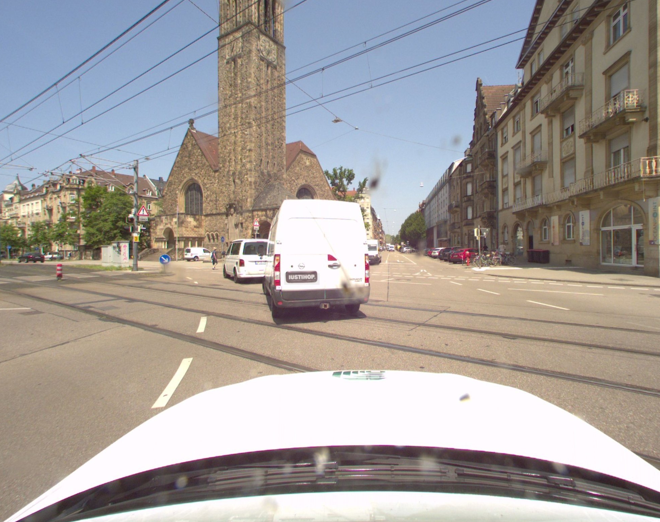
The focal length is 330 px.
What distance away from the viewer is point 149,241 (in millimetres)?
60888

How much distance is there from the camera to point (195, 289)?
12778 millimetres

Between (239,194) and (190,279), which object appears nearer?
(190,279)

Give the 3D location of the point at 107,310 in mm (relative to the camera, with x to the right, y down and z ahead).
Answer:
(-5539, 1210, 8697)

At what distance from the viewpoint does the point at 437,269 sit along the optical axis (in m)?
24.4

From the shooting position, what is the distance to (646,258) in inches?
587

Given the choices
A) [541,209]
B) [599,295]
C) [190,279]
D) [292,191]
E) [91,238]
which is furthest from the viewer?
[91,238]

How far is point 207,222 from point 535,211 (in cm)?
4365

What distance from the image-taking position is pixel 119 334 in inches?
248

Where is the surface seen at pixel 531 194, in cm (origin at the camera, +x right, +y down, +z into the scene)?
(1806, -588, 2766)

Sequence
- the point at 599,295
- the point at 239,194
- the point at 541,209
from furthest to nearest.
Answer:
the point at 239,194 → the point at 541,209 → the point at 599,295

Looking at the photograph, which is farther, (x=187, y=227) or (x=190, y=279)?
(x=187, y=227)

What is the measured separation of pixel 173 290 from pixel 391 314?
8.92 m

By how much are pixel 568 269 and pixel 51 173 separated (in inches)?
1223

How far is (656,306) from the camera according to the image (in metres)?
7.87

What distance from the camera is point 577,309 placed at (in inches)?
299

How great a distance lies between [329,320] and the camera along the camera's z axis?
658cm

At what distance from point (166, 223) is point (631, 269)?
53.4 metres

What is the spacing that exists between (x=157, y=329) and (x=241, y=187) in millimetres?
42451

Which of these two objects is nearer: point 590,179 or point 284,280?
point 284,280

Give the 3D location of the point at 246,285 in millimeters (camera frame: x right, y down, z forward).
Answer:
(-3438, 980, 13969)

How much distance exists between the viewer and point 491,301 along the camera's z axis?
8.88 m

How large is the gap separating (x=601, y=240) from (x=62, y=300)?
25.9 m
